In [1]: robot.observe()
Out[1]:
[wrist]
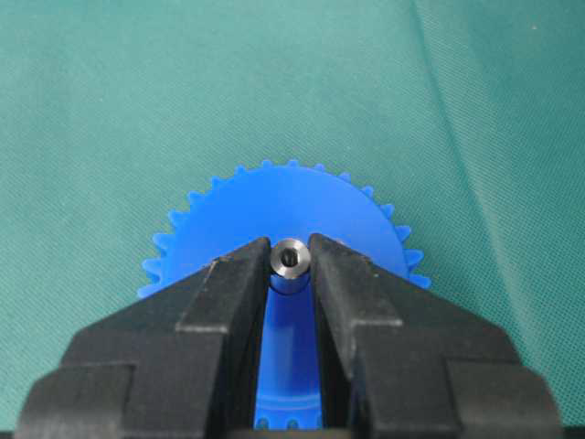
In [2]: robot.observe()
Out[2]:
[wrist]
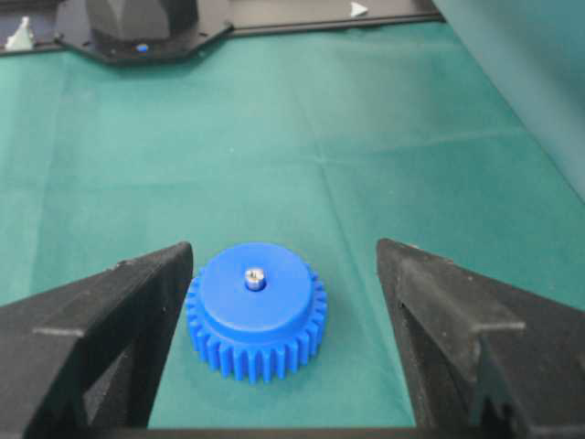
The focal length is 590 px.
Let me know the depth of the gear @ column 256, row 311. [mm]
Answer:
Approximately 362 mm.
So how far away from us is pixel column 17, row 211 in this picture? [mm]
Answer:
Approximately 464 mm.
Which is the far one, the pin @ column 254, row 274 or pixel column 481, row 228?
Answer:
Pixel column 481, row 228.
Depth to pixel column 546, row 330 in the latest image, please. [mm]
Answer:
Approximately 89 mm.
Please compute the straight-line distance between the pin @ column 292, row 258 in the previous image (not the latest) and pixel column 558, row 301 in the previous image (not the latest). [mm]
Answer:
Approximately 105 mm.
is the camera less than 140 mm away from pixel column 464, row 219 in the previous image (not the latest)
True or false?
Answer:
False.
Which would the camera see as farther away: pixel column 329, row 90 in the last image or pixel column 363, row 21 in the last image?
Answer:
Pixel column 363, row 21 in the last image.
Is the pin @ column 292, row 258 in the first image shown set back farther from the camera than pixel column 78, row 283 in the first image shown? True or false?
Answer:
False.
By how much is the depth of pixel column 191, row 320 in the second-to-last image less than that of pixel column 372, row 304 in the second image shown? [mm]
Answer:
319 mm.
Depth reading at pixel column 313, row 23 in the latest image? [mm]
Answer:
Approximately 675 mm.
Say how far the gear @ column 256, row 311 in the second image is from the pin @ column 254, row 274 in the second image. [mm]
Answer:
Approximately 26 mm.
